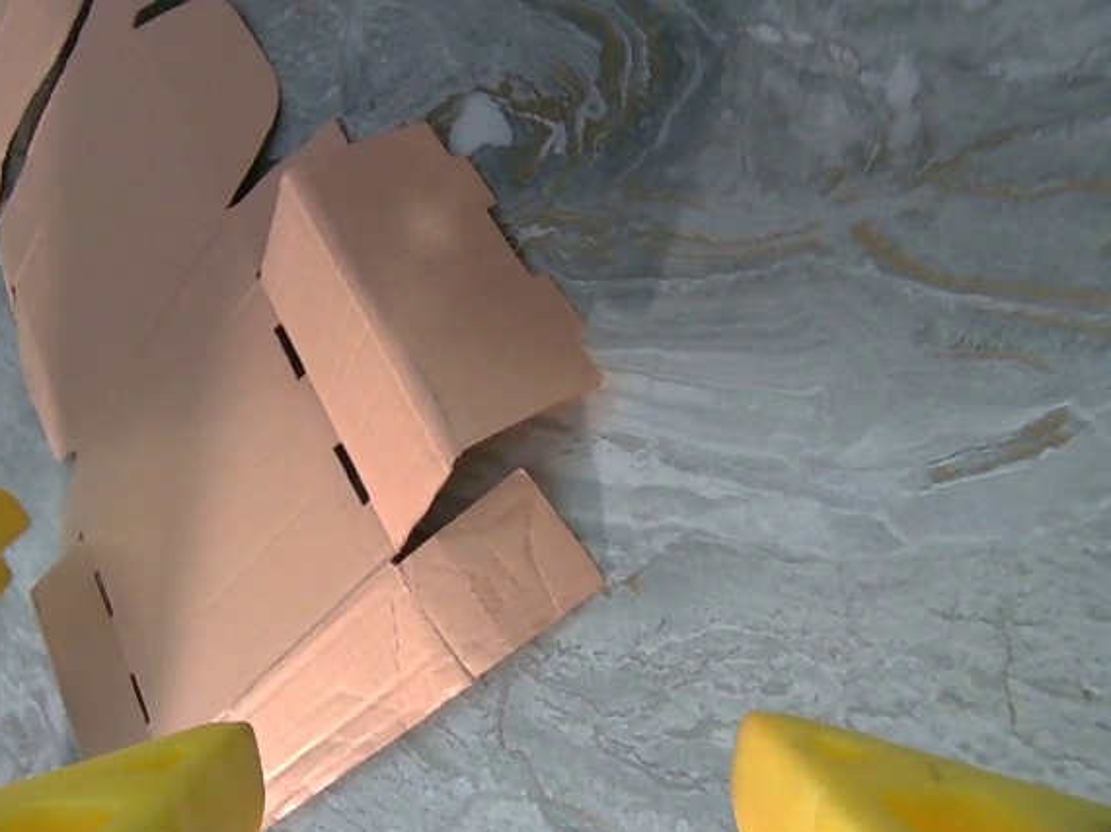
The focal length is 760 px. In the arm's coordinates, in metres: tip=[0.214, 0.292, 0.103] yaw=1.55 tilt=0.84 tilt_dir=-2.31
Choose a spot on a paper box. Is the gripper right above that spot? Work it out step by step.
Paper box: at (268, 371)
Spot straight below the gripper: (757, 655)
Gap right in the picture ~ -0.140 m
Gap up in the picture ~ 0.076 m
Picture right, in the arm's axes = (cos(yaw), sin(yaw)) = (cos(1.55), sin(1.55)) = (0.021, 1.000)
Picture up, in the arm's axes = (-sin(yaw), cos(yaw)) = (-1.000, 0.021)
Move = gap right * picture right + gap up * picture up = -0.140 * (0.021, 1.000) + 0.076 * (-1.000, 0.021) = (-0.079, -0.138) m
Goal = tip + move = (0.214, 0.292) + (-0.079, -0.138) = (0.135, 0.154) m
Length of the move = sqrt((-0.079)**2 + (-0.138)**2) = 0.159 m
Lined up (within 0.02 m)? 0.159 >= 0.02, so no
